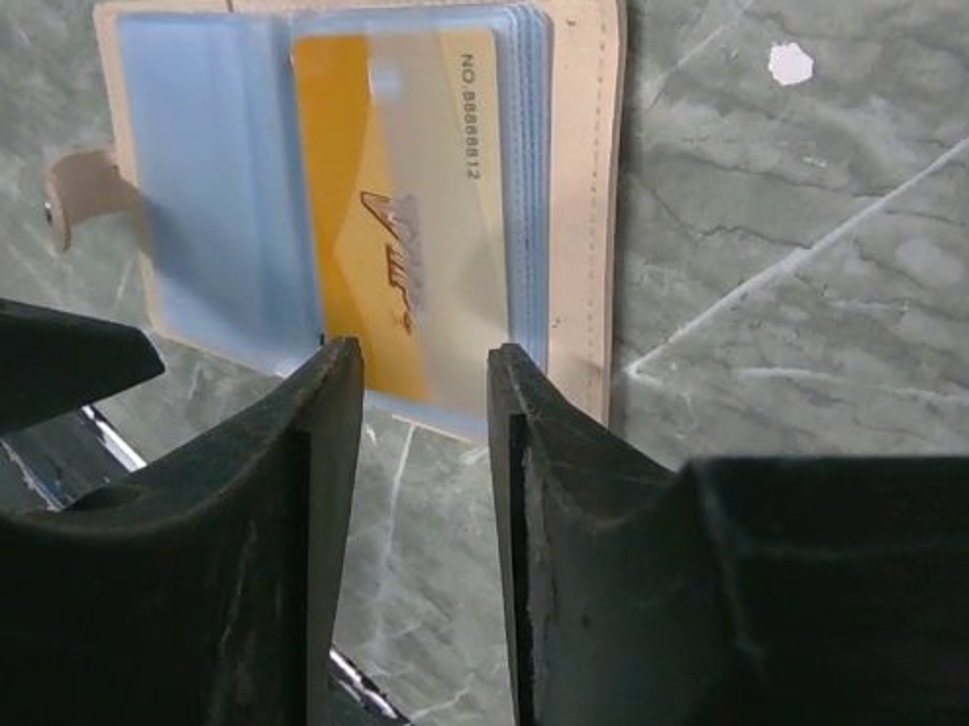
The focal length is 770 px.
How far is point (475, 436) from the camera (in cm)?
19.1
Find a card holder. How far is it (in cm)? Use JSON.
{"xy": [236, 289], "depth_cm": 22.0}
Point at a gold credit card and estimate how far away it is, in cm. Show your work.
Position in the image: (397, 106)
Edges: (393, 34), (410, 398)
Size in the image = √((410 − 393)² + (398 − 34)²) = 364 px
Physical size ≈ 8.8 cm
Depth = focal length × physical size ÷ size in the image = 770 × 8.8 ÷ 364 = 18.6 cm
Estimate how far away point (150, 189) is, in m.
0.229
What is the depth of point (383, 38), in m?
0.168
